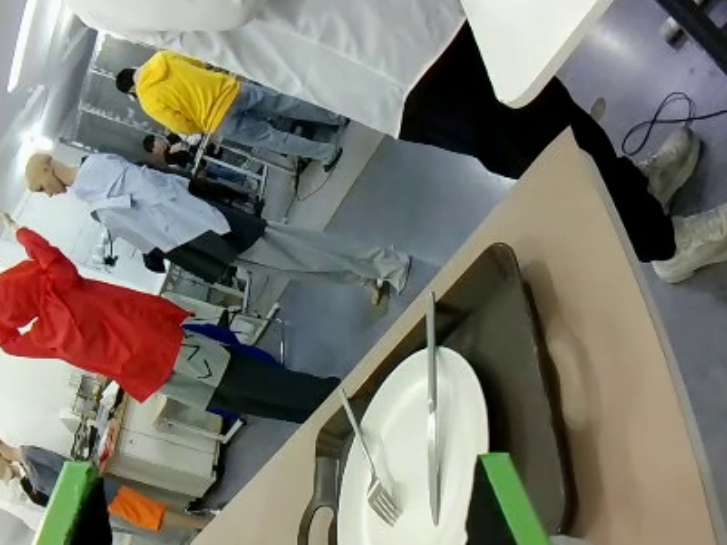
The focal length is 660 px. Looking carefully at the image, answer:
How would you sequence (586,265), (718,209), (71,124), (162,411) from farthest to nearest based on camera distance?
(71,124) > (162,411) > (718,209) > (586,265)

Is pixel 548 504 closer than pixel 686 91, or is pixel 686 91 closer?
pixel 548 504

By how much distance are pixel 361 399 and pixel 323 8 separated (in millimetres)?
568

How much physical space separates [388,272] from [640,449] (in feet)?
8.228

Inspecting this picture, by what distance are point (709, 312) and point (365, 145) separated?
9.336ft

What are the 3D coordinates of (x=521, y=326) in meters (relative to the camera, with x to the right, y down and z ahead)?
(0.134, 0.045, 0.544)

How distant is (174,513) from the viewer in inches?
173.04

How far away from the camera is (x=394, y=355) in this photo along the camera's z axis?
2.359ft

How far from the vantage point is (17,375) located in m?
4.668

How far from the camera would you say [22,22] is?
12.709 feet

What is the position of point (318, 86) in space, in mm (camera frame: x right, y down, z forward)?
(-67, -289, 987)

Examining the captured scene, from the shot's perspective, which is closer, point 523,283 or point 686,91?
point 523,283

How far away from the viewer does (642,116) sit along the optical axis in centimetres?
176.6

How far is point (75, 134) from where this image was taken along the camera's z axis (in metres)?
5.464

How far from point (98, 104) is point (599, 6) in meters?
5.569

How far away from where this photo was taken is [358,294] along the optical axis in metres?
3.306

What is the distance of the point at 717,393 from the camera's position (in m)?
1.275

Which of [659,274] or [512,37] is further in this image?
[659,274]

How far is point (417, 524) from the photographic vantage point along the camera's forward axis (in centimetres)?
56.1

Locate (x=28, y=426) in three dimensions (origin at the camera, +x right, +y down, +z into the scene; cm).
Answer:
(-258.5, 119.0, 452.1)

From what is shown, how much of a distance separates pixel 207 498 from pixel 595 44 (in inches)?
159.48

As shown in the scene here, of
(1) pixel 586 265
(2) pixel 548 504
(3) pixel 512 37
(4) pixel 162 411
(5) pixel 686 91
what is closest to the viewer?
(2) pixel 548 504

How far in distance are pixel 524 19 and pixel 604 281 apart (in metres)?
0.424
